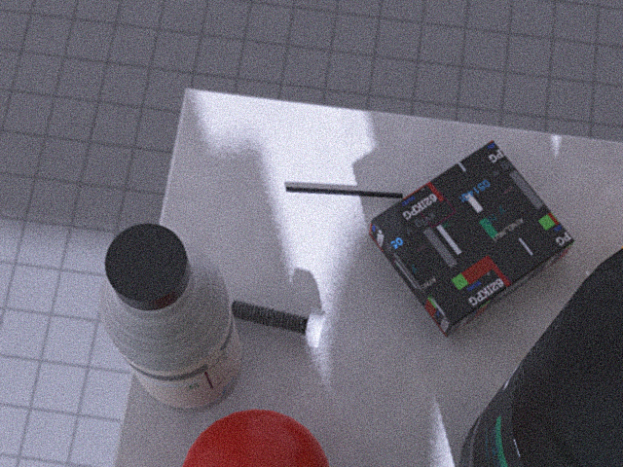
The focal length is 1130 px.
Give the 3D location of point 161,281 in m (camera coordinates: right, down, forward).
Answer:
(-0.055, 0.017, 0.410)

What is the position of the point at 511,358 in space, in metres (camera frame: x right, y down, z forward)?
(0.100, 0.063, 0.566)

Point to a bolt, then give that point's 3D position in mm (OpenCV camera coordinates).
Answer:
(283, 320), at (-14, 43, 559)

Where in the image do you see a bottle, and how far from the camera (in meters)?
(170, 318), 0.431 meters

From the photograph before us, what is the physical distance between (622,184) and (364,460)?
200 mm

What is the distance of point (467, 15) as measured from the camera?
1.43 metres

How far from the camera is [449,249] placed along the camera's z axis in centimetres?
55.9

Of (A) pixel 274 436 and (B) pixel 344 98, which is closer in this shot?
(A) pixel 274 436

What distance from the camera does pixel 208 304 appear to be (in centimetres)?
44.5

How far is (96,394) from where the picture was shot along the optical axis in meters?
1.27

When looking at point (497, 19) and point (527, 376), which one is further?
point (497, 19)

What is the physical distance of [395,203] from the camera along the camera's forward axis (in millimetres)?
568

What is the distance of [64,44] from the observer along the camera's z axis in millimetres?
1420

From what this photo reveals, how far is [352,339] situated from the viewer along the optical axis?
569 millimetres

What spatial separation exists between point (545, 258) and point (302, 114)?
15.2 cm

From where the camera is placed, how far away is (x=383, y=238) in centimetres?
56.6

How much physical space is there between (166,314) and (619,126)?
1.06 metres

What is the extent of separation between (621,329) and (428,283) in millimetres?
248

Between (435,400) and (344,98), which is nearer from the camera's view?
(435,400)
